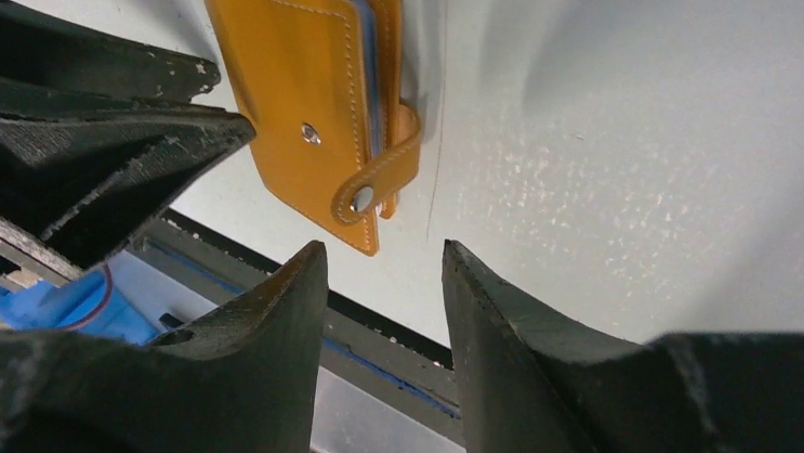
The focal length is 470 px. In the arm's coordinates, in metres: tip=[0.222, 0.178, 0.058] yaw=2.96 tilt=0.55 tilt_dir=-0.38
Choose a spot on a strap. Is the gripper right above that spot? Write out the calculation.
Strap: at (390, 171)
Where the gripper would land: (447, 165)
Gap right in the image ≈ -0.010 m
Gap up in the image ≈ 0.012 m
Image right, in the arm's axes = (cos(yaw), sin(yaw)) = (cos(2.96), sin(2.96)) = (-0.984, 0.181)
Image up, in the arm's axes = (-sin(yaw), cos(yaw)) = (-0.181, -0.984)
Move = gap right · image right + gap up · image up = -0.010 · (-0.984, 0.181) + 0.012 · (-0.181, -0.984) = (0.008, -0.014) m
Target = tip + move = (0.222, 0.178) + (0.008, -0.014) = (0.230, 0.164) m
Length of the move = √(0.008² + (-0.014)²) = 0.016 m
Lined up (within 0.02 m)? 0.016 < 0.02, so yes
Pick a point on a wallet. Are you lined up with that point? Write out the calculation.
Wallet: at (306, 24)
Where the gripper would land: (447, 165)
Gap right in the image ≈ -0.038 m
Gap up in the image ≈ 0.058 m
Image right, in the arm's axes = (cos(yaw), sin(yaw)) = (cos(2.96), sin(2.96)) = (-0.984, 0.181)
Image up, in the arm's axes = (-sin(yaw), cos(yaw)) = (-0.181, -0.984)
Move = gap right · image right + gap up · image up = -0.038 · (-0.984, 0.181) + 0.058 · (-0.181, -0.984) = (0.027, -0.064) m
Target = tip + move = (0.222, 0.178) + (0.027, -0.064) = (0.249, 0.114) m
Length of the move = √(0.027² + (-0.064)²) = 0.069 m
Lined up (within 0.02 m)? 0.069 ≥ 0.02, so no
